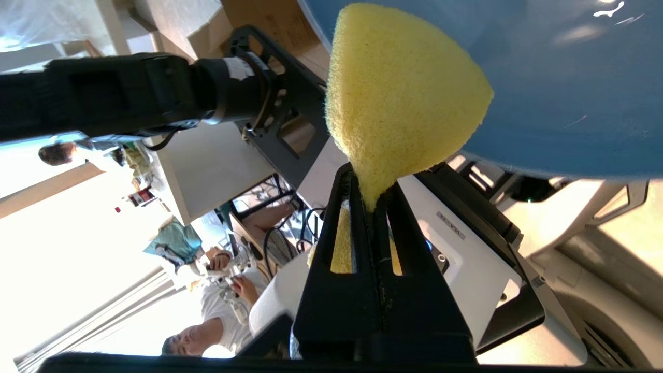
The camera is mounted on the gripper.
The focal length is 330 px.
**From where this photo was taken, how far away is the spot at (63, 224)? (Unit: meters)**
3.011 m.

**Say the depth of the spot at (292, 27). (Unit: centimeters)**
144.0 cm.

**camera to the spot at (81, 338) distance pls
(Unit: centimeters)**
341.0 cm.

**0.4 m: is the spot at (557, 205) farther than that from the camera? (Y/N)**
Y.

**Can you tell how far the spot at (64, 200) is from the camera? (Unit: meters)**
2.955 m.

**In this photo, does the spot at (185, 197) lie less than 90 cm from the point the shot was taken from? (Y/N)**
N.

